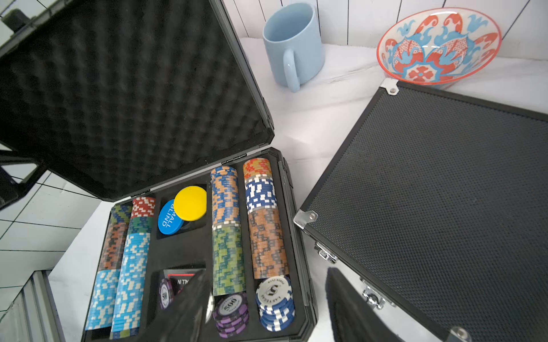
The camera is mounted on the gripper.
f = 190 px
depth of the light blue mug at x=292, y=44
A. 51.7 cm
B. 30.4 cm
B
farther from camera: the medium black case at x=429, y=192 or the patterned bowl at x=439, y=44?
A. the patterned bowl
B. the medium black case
A
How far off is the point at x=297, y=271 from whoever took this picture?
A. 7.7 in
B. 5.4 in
A
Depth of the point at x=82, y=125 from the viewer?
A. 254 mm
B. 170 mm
A
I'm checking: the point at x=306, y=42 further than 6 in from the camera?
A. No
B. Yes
B
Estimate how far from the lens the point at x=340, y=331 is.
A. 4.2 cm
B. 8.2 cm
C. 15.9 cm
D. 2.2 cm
B
